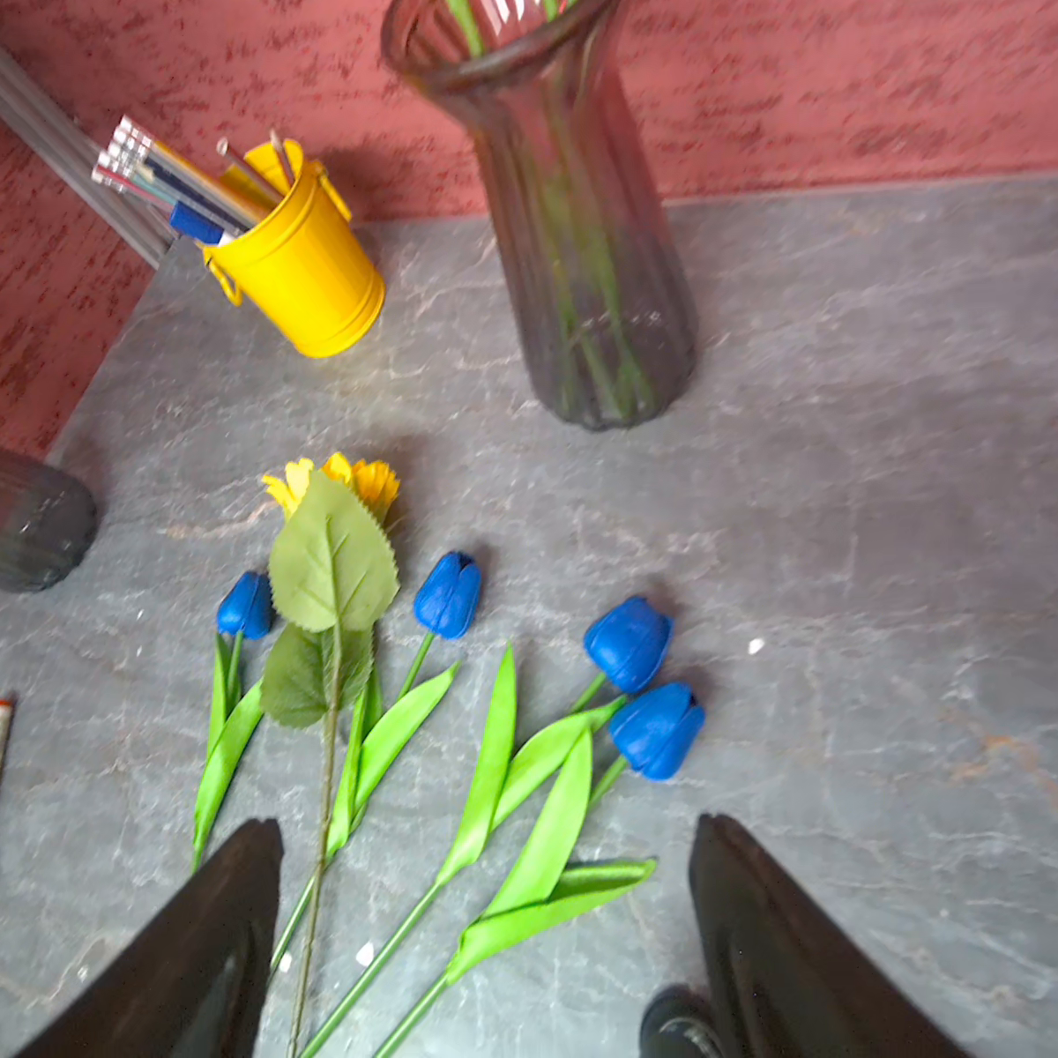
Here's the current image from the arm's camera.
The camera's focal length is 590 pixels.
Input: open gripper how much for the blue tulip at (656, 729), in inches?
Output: 1.6 inches
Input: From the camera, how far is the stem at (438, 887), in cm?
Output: 28.9 centimetres
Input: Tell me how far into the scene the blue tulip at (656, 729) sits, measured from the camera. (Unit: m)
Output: 0.260 metres
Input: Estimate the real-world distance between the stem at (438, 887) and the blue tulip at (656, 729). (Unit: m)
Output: 0.130 metres
